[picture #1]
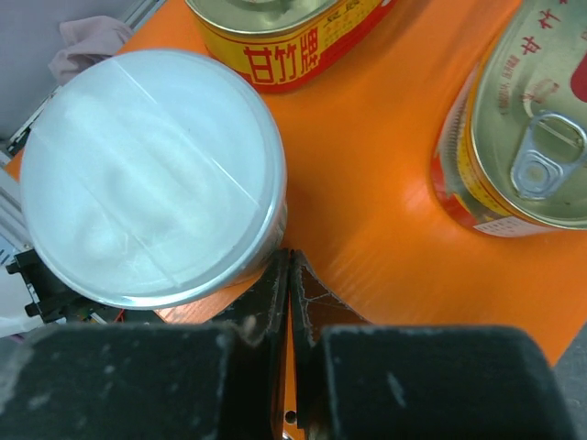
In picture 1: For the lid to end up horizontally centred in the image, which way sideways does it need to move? Right
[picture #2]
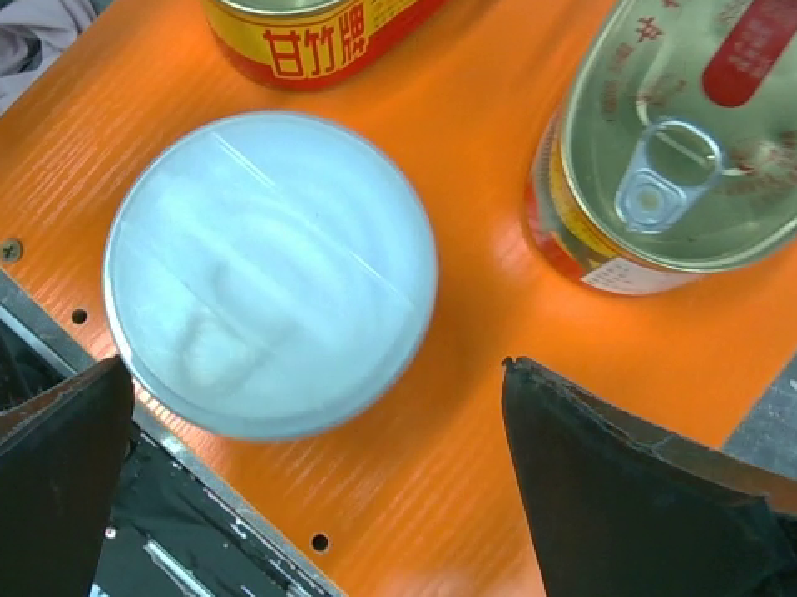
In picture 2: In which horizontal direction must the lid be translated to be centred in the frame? Right
